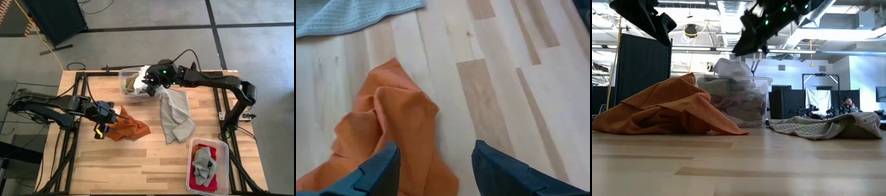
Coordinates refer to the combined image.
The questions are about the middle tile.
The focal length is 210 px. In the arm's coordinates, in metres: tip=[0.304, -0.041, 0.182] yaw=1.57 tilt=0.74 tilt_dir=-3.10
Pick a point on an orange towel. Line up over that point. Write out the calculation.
Orange towel: pixel (402, 133)
Spot straight below the gripper: (430, 178)
Offset right in the picture ≈ -0.029 m
Offset up in the picture ≈ 0.042 m
Picture right, in the arm's axes = (cos(yaw), sin(yaw)) = (cos(1.57), sin(1.57)) = (0.001, 1.000)
Picture up, in the arm's axes = (-sin(yaw), cos(yaw)) = (-1.000, 0.001)
Move = offset right * picture right + offset up * picture up = -0.029 * (0.001, 1.000) + 0.042 * (-1.000, 0.001) = (-0.042, -0.029) m
Target = tip + move = (0.304, -0.041) + (-0.042, -0.029) = (0.262, -0.070) m
Distance to move = sqrt((-0.042)^2 + (-0.029)^2) = 0.051 m
Lined up already (within 0.02 m)? 0.051 >= 0.02, so no
